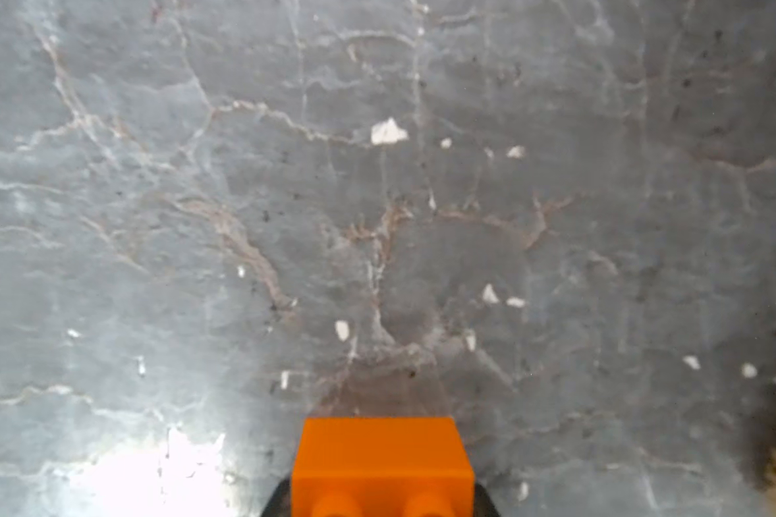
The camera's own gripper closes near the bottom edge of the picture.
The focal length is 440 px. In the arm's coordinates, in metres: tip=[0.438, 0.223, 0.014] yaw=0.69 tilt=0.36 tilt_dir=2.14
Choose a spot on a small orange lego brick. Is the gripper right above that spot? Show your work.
Small orange lego brick: pixel (382, 510)
Where the gripper would land: (388, 503)
Gap right in the image ≈ -0.002 m
Gap up in the image ≈ 0.012 m
Image right, in the arm's axes = (cos(yaw), sin(yaw)) = (cos(0.69), sin(0.69)) = (0.771, 0.637)
Image up, in the arm's axes = (-sin(yaw), cos(yaw)) = (-0.637, 0.771)
Move = gap right × image right + gap up × image up = -0.002 × (0.771, 0.637) + 0.012 × (-0.637, 0.771) = (-0.009, 0.008) m
Target = tip + move = (0.438, 0.223) + (-0.009, 0.008) = (0.429, 0.231) m
Distance to move = √((-0.009)² + 0.008²) = 0.012 m
Lined up (within 0.02 m)? 0.012 < 0.02, so yes
